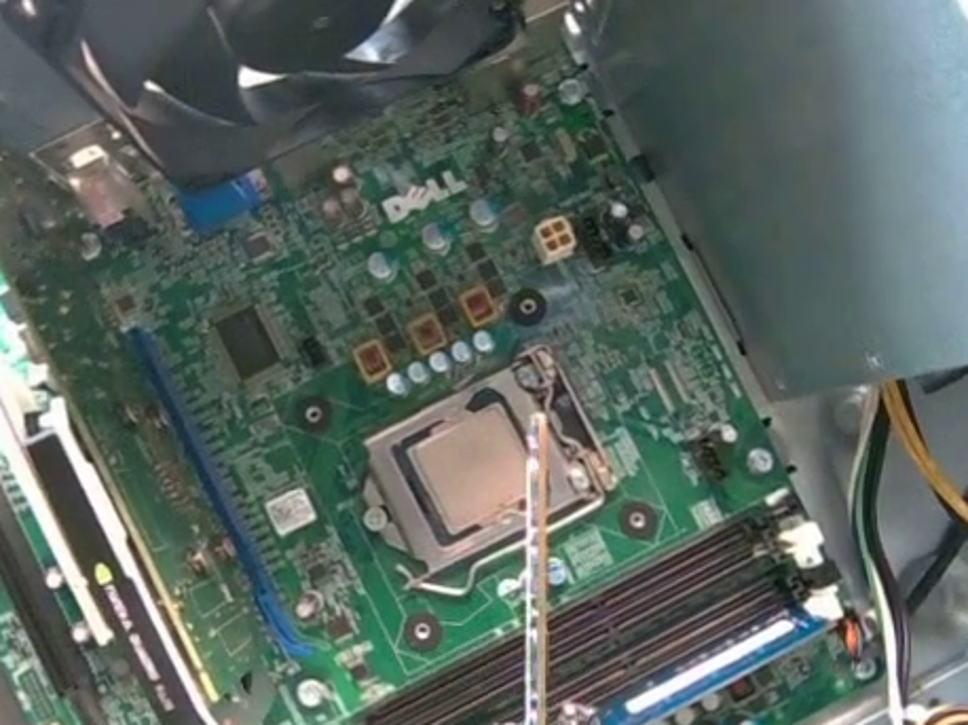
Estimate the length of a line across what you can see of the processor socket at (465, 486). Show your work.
Actual span ≈ 7.3 cm
Edges: (380, 534), (586, 421)
Span in the image = √((586 - 380)² + (534 - 421)²) = 235 px
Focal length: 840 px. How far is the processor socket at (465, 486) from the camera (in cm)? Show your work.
Depth = focal length · actual span / span in the image = 840 · 7.3 / 235 = 26.1 cm
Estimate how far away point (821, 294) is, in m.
0.211
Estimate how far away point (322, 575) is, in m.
0.258
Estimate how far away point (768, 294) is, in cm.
24.0
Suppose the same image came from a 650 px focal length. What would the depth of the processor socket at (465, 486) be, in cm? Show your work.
Depth = focal length · actual span / span in the image = 650 · 7.3 / 235 = 20.2 cm
